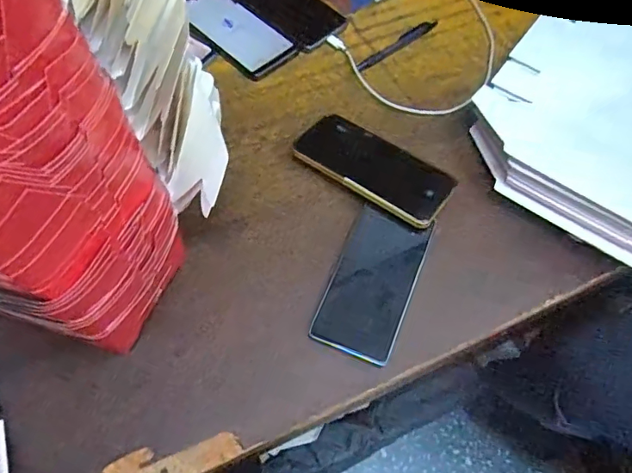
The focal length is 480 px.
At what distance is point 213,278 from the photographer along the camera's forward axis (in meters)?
0.465

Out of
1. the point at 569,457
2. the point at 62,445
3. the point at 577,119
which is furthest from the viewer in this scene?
the point at 569,457

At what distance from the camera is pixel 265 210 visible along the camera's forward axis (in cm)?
49.7

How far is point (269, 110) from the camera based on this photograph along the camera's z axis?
0.569 m

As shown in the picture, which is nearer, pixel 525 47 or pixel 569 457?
pixel 525 47

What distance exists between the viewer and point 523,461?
1110mm

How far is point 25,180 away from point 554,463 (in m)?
1.222

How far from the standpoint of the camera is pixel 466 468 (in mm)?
1119

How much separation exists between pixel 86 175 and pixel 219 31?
0.414m

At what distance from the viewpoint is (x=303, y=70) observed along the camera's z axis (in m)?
0.600

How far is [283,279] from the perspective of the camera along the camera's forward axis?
468 mm

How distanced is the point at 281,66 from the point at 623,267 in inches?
17.26

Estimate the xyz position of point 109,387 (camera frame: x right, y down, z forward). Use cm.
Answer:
(-18.2, 13.4, 42.7)

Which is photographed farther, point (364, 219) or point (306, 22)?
point (306, 22)

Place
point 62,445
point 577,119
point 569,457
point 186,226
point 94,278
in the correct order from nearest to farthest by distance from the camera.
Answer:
point 94,278
point 62,445
point 186,226
point 577,119
point 569,457

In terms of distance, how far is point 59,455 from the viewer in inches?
15.54

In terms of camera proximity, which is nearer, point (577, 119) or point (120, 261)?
point (120, 261)

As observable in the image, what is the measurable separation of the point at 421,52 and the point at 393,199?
0.245m

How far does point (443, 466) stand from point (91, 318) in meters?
1.009

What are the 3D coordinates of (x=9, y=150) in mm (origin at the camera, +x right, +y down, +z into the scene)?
(-134, -37, 211)

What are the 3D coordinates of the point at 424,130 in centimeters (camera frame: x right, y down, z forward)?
(12.6, -12.3, 55.9)

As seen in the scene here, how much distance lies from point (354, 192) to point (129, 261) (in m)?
0.243

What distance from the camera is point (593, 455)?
1016 mm
